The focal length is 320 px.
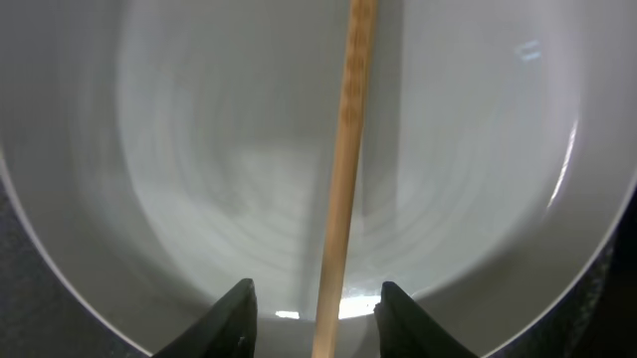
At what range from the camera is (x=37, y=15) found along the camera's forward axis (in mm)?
94

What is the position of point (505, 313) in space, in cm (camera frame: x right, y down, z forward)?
(6.8, 4.9, 11.5)

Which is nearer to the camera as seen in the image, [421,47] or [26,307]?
[421,47]

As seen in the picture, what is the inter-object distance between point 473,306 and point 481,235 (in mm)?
27

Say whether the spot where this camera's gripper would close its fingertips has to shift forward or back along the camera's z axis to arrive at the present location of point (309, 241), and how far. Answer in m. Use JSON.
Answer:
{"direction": "forward", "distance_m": 0.029}

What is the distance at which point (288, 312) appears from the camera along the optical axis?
5.18 inches

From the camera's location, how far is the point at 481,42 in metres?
0.10

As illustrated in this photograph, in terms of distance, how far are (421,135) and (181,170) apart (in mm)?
85

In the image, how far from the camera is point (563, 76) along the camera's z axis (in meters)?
0.10

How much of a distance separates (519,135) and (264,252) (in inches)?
3.97

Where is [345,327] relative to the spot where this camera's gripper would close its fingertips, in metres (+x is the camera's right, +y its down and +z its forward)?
(0.012, 0.026, 0.035)

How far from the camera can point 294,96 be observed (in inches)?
4.30

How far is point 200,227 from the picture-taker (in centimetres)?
11.9

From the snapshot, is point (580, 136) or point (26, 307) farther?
point (26, 307)

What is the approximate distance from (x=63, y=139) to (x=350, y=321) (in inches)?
4.80

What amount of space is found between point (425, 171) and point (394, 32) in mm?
49

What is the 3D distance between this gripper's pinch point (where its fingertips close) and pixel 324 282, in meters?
0.02

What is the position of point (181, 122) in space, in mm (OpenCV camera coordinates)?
(-46, -19, 110)

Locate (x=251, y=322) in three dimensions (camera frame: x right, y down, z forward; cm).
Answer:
(-1.8, 4.1, 9.2)

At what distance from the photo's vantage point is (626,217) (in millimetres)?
121

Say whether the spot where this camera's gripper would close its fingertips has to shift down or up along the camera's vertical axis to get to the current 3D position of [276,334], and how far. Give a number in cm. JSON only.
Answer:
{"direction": "down", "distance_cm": 2.7}

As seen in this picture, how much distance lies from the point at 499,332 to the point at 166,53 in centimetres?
14.8

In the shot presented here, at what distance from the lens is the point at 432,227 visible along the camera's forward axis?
0.12m

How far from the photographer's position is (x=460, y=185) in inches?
4.61
